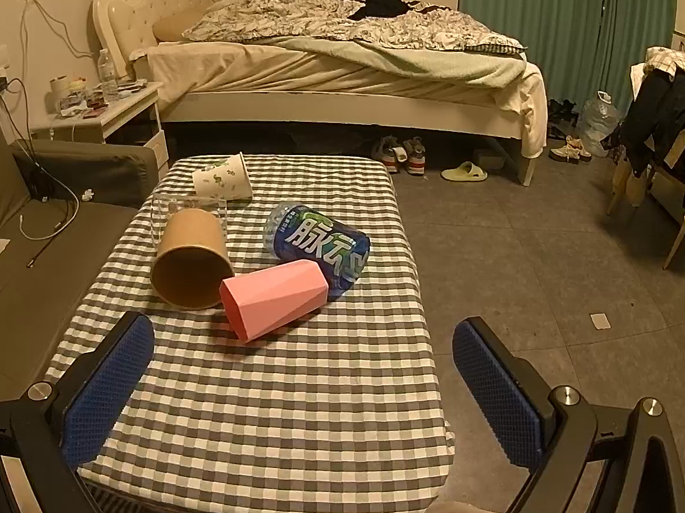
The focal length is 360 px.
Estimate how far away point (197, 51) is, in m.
1.476
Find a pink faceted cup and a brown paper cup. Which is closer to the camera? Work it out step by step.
Pink faceted cup: at (275, 298), depth ≈ 32.5 cm
Brown paper cup: at (192, 259), depth ≈ 41.2 cm
Depths: 32.5 < 41.2
Closer: pink faceted cup
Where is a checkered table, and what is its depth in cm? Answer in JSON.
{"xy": [281, 432], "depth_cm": 26.1}
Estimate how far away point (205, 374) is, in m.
0.308
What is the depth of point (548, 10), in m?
2.279
